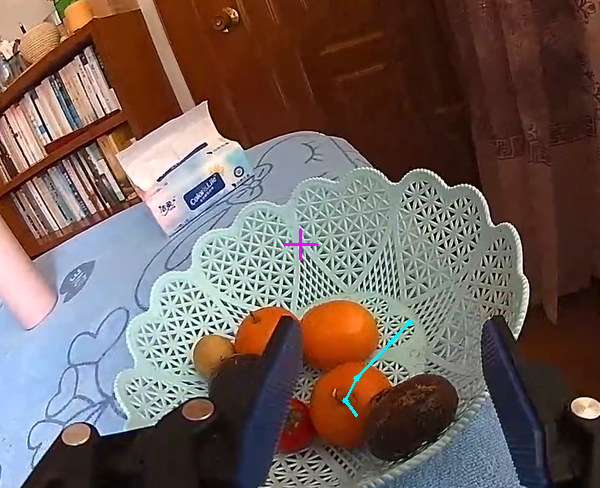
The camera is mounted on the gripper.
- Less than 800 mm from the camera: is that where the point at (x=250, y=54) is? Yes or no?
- no
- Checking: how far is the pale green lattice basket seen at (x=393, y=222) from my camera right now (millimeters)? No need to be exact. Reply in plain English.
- The pale green lattice basket seen at (x=393, y=222) has a depth from the camera of 260 mm.
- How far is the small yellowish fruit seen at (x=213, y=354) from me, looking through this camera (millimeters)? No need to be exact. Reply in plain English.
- The camera depth at the small yellowish fruit seen at (x=213, y=354) is 233 mm.
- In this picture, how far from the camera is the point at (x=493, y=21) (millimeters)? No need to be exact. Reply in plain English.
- Looking through the camera, the point at (x=493, y=21) is about 624 mm away.
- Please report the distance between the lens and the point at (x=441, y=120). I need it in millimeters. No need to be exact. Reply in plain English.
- The point at (x=441, y=120) is at a depth of 1135 mm.
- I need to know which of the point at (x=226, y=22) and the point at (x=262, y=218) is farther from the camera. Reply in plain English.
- When the point at (x=226, y=22) and the point at (x=262, y=218) are compared by camera distance, the farther is the point at (x=226, y=22).
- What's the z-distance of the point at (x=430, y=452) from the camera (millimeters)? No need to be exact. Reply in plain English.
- The distance between the lens and the point at (x=430, y=452) is 117 mm.
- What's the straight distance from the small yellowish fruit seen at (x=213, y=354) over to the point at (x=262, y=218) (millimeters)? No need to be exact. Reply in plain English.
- The vector from the small yellowish fruit seen at (x=213, y=354) to the point at (x=262, y=218) has a length of 103 mm.
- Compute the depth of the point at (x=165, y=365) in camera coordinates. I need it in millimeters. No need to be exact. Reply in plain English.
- The depth of the point at (x=165, y=365) is 237 mm.
